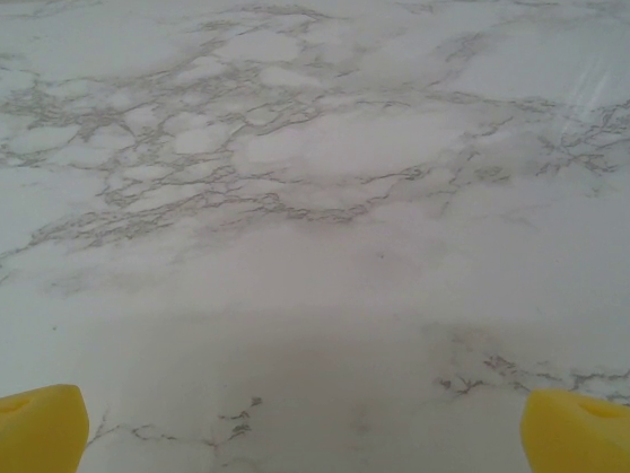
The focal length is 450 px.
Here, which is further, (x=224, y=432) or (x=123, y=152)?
(x=123, y=152)

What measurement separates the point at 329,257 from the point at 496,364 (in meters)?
0.076

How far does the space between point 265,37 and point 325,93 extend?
81 mm

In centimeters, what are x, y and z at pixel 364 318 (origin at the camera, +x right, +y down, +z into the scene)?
(1.9, 3.2, 17.4)

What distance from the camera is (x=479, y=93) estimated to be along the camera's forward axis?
26.2 cm

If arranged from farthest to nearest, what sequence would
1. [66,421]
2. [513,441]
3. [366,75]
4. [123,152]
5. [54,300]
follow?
[366,75] → [123,152] → [54,300] → [513,441] → [66,421]

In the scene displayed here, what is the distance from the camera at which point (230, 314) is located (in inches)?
6.95

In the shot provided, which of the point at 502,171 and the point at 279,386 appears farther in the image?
the point at 502,171

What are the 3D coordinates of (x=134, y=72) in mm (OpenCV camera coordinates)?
(-120, -109, 291)

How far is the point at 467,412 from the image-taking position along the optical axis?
0.494 ft

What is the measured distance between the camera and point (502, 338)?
0.548 feet

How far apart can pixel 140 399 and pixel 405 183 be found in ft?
0.490

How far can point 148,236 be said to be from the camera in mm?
203

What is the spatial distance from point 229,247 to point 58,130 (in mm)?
144

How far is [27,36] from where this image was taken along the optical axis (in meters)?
0.329

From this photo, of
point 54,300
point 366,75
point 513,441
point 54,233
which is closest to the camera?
point 513,441

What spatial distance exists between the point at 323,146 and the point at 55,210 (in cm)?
13.9

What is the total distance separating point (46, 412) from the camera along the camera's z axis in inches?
3.12

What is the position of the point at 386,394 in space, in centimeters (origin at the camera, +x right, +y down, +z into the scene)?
(2.5, 5.5, 15.5)

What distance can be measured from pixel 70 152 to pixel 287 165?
0.123 metres

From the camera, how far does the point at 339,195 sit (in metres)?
0.214

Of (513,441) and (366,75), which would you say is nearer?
(513,441)

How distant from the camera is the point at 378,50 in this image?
29.5cm
